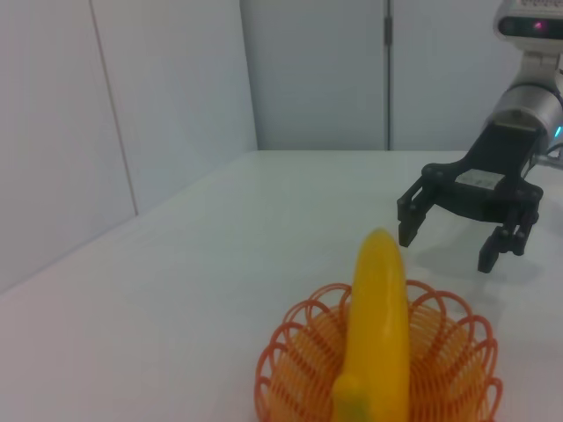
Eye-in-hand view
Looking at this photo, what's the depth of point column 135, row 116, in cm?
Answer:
68 centimeters
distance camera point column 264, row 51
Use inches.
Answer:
37 inches
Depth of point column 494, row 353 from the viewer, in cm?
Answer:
29 centimeters
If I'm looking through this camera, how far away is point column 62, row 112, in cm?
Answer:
57 centimeters
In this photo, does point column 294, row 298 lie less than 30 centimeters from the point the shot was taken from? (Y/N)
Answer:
N
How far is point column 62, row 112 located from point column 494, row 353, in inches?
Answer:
19 inches
